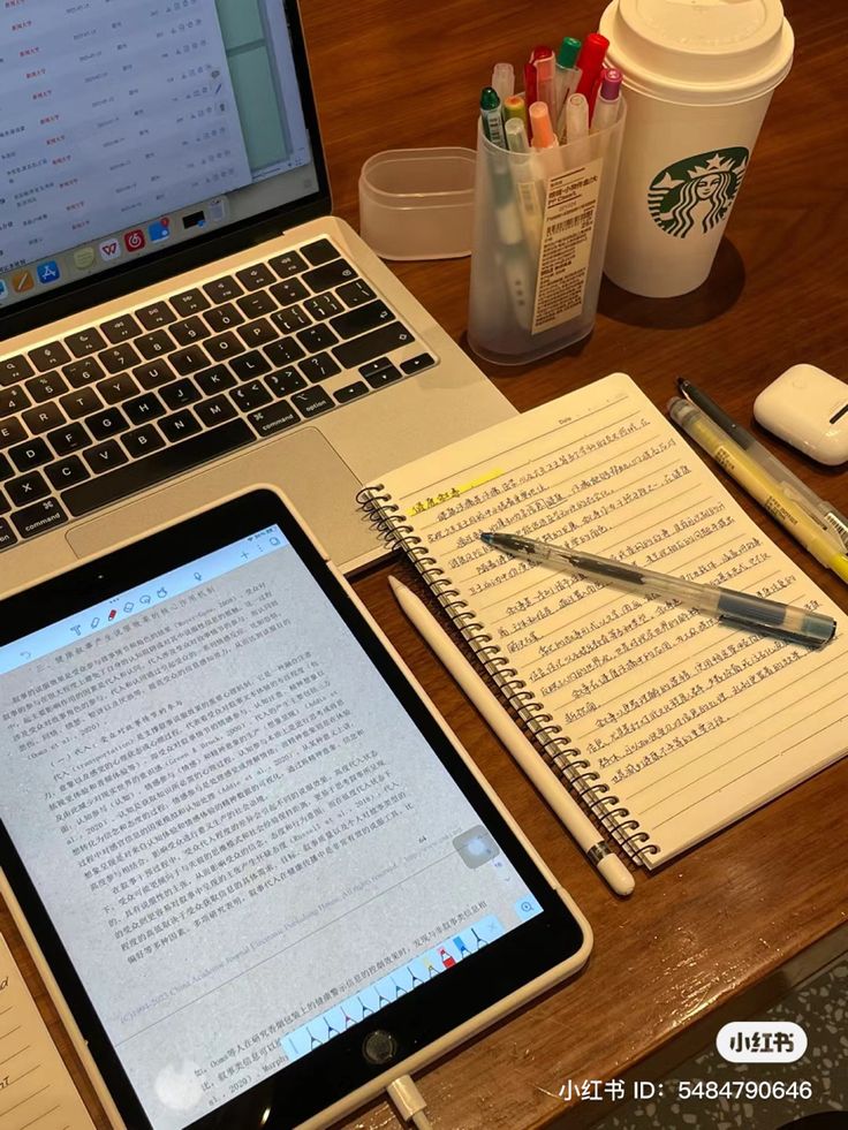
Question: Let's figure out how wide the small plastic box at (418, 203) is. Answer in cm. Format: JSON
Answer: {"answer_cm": 6.0}

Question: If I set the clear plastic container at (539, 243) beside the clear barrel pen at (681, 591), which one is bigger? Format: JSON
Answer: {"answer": "clear barrel pen"}

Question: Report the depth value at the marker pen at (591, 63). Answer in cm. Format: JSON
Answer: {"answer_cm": 69.1}

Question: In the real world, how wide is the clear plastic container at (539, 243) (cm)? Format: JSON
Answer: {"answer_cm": 5.8}

